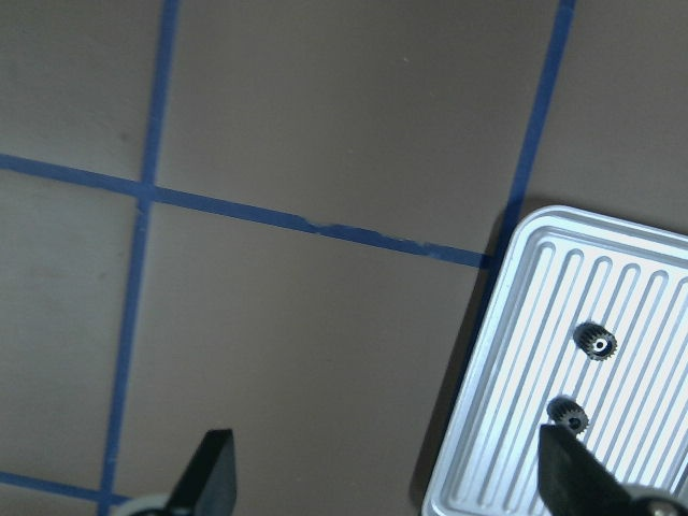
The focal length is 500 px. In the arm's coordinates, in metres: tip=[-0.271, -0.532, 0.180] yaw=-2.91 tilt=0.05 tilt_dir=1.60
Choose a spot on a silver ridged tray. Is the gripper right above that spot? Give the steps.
Silver ridged tray: pixel (576, 268)
Where the gripper would land: (366, 297)
Offset right in the picture ≈ 0.140 m
Offset up in the picture ≈ 0.018 m
Picture right, in the arm's axes = (cos(yaw), sin(yaw)) = (cos(-2.91), sin(-2.91)) = (-0.973, -0.230)
Picture up, in the arm's axes = (-sin(yaw), cos(yaw)) = (0.230, -0.973)
Move = offset right × picture right + offset up × picture up = 0.140 × (-0.973, -0.230) + 0.018 × (0.230, -0.973) = (-0.132, -0.050) m
Target = tip + move = (-0.271, -0.532) + (-0.132, -0.050) = (-0.403, -0.582) m
Distance to move = √((-0.132)² + (-0.050)²) = 0.141 m
Lined up (within 0.02 m)? 0.141 ≥ 0.02, so no
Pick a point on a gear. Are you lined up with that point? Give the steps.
Gear: pixel (593, 339)
Where the gripper would land: (366, 297)
Offset right in the picture ≈ 0.151 m
Offset up in the picture ≈ -0.029 m
Picture right, in the arm's axes = (cos(yaw), sin(yaw)) = (cos(-2.91), sin(-2.91)) = (-0.973, -0.230)
Picture up, in the arm's axes = (-sin(yaw), cos(yaw)) = (0.230, -0.973)
Move = offset right × picture right + offset up × picture up = 0.151 × (-0.973, -0.230) + (-0.029) × (0.230, -0.973) = (-0.154, -0.007) m
Target = tip + move = (-0.271, -0.532) + (-0.154, -0.007) = (-0.425, -0.539) m
Distance to move = √((-0.154)² + (-0.007)²) = 0.154 m
Lined up (within 0.02 m)? 0.154 ≥ 0.02, so no
